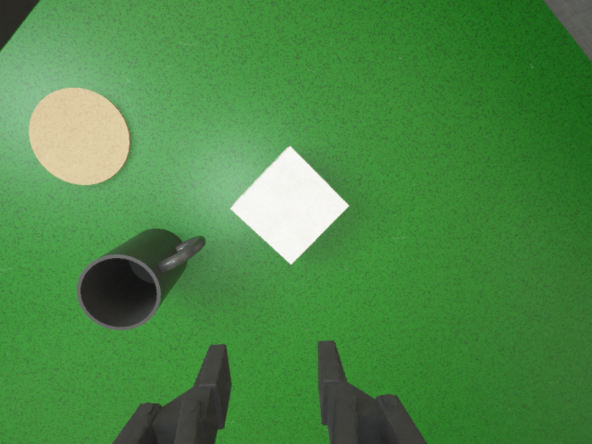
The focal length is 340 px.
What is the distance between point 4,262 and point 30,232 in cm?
4.4

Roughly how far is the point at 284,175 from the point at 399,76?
17.4 centimetres

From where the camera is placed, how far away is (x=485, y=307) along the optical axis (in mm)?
435

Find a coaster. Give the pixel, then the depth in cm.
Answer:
[80, 136], 34.8 cm

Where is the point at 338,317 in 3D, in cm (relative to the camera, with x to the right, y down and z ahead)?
(5.2, 11.8, 41.8)

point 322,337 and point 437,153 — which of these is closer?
point 437,153

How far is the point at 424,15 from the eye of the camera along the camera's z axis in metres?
0.364

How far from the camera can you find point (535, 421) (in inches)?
18.72

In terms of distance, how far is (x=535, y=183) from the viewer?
411 millimetres

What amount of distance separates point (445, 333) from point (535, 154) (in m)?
0.244

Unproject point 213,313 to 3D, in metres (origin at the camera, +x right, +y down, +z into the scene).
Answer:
(-0.098, 0.107, 0.401)

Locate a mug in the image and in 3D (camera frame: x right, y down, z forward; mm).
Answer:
[129, 283], at (-175, 64, 356)

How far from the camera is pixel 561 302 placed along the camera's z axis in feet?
1.459

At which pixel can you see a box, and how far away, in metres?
(289,205), 0.337 metres

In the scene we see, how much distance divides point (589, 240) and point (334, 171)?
0.343 metres

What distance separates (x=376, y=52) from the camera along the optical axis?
366mm

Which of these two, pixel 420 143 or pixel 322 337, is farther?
pixel 322 337

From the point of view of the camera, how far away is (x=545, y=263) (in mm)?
432

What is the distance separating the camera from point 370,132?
1.249 ft

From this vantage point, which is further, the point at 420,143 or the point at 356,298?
the point at 356,298
